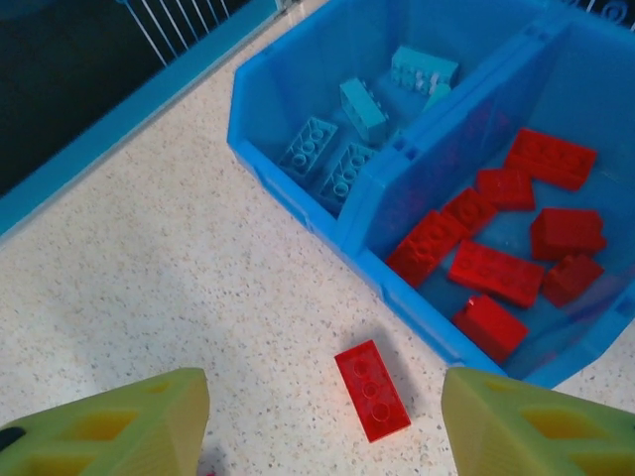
Operator: Does hugging the right side of the frame give more or less clearance from the blue bin seen at column 543, row 66 than hugging the left side?
Robot: less
Operator: Pulling the blue bin seen at column 543, row 66 to centre it in the picture: is the trailing edge its right or left side?
Robot: right
Operator: If the gripper moved right, as seen from its wrist camera, would that carry it toward the red lego seen at column 380, row 409?
Robot: yes
